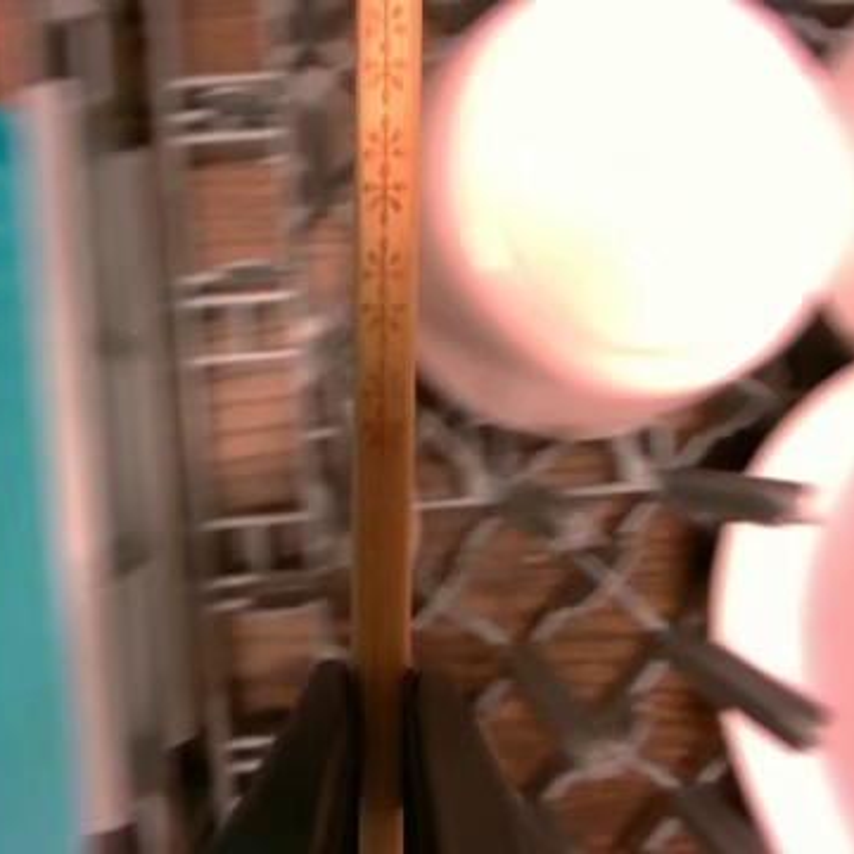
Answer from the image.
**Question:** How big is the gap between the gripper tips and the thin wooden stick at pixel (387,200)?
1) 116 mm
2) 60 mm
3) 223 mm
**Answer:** 2

